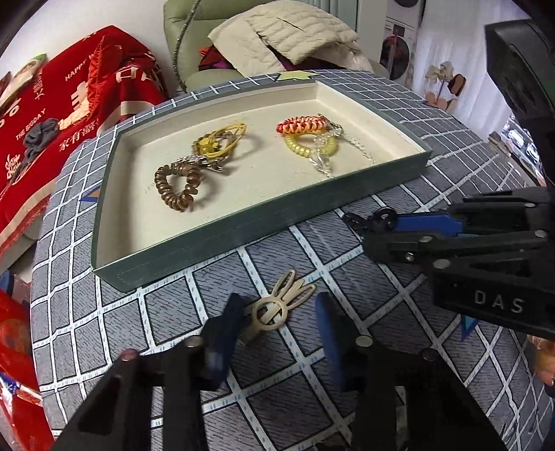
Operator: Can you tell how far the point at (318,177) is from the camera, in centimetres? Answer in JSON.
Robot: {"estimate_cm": 18.8}
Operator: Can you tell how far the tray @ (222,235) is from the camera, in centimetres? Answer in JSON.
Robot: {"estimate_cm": 13.2}
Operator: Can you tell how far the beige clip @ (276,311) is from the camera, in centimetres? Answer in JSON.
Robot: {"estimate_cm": 12.1}
